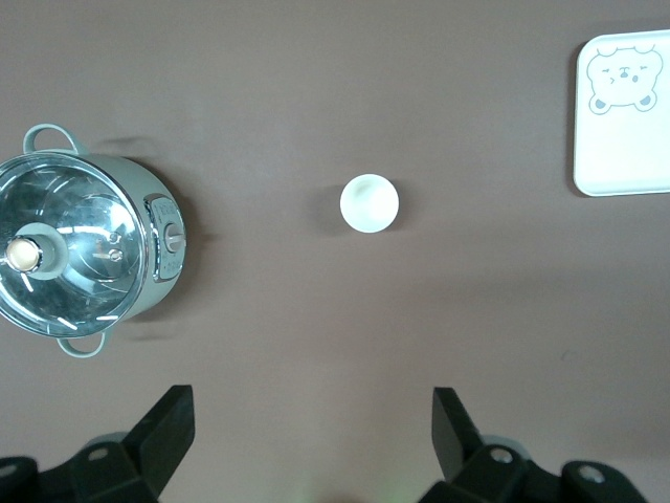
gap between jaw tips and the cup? 440 mm
